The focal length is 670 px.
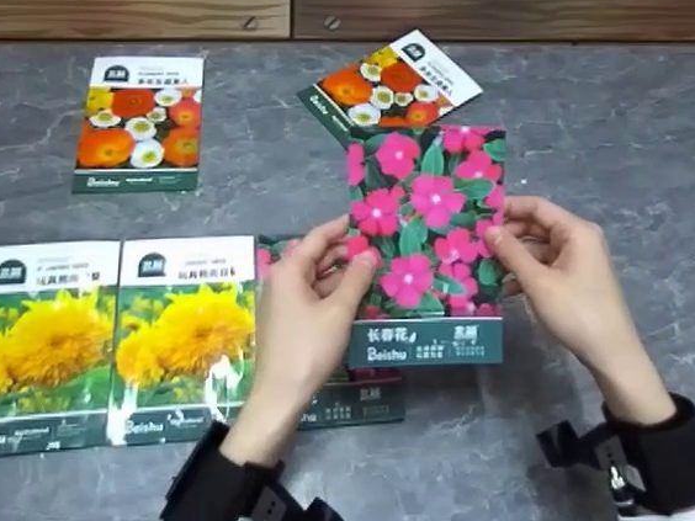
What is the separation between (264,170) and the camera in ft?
2.13

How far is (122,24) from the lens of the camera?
0.72 meters

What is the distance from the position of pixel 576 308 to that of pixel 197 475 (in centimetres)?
25.5

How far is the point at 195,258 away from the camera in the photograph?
59.6 centimetres

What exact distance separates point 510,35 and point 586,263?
0.43m

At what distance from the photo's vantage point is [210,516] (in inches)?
15.76

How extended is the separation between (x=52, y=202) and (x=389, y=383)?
34.4 centimetres

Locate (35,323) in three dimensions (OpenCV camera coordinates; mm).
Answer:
(-255, 50, 561)

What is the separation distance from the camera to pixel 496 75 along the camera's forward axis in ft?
2.41

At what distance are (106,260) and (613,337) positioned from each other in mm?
411

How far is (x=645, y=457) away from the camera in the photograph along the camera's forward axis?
43.4cm

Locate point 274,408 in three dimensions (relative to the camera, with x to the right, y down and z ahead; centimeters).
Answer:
(-4.4, 8.8, 42.0)

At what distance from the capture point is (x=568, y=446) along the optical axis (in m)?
0.48

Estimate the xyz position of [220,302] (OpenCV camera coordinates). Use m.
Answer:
(-0.109, 0.035, 0.584)

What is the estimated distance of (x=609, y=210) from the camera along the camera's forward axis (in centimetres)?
66.6

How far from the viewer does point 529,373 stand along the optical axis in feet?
1.91

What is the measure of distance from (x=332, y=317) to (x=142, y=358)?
20.3 centimetres
